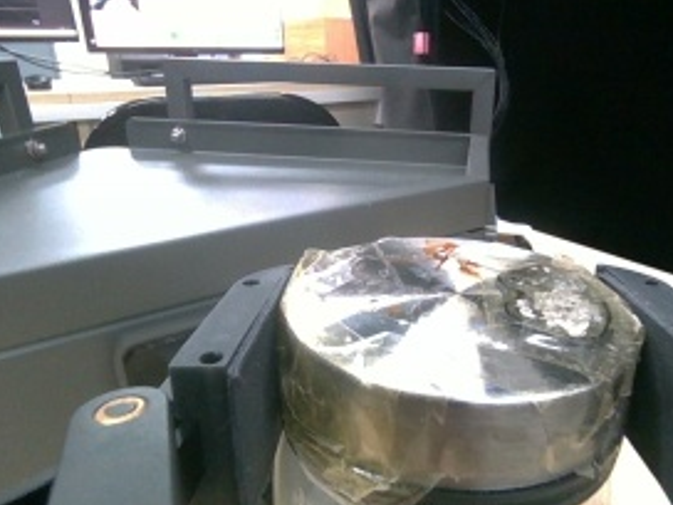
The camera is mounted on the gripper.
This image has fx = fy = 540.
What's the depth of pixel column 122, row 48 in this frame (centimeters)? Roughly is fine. 169 cm.
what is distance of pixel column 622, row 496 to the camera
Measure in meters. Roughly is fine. 0.24 m.
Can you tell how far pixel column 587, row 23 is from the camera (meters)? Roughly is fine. 1.34 m.
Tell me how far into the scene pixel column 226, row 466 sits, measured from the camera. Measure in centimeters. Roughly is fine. 7 cm.
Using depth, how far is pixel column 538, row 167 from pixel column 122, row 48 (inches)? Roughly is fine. 51 in.
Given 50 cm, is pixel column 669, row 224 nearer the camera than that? No.
